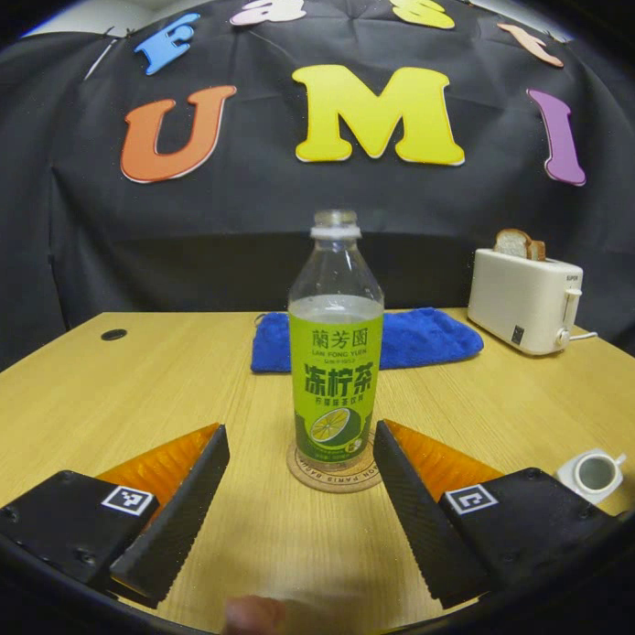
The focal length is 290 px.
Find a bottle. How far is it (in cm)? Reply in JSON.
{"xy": [334, 295], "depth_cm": 15.5}
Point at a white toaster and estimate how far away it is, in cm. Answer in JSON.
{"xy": [525, 290], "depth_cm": 32.9}
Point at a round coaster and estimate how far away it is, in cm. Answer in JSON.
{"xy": [355, 478], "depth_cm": 17.5}
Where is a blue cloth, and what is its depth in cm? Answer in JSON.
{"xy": [428, 339], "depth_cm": 38.6}
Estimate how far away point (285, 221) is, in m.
0.503
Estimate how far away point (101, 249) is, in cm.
57.2
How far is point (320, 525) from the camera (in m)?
0.139
